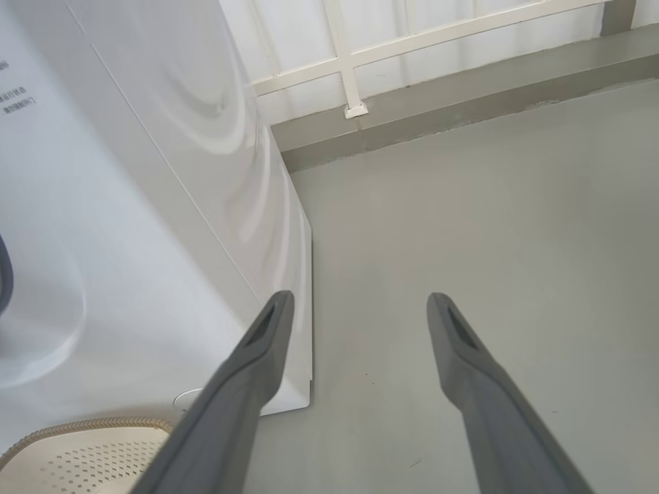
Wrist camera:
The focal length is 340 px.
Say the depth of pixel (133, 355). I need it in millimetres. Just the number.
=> 358
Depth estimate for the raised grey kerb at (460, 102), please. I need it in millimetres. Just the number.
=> 906
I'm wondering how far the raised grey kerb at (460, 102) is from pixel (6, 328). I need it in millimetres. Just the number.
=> 1004
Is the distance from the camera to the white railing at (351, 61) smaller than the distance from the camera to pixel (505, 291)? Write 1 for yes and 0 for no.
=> 0
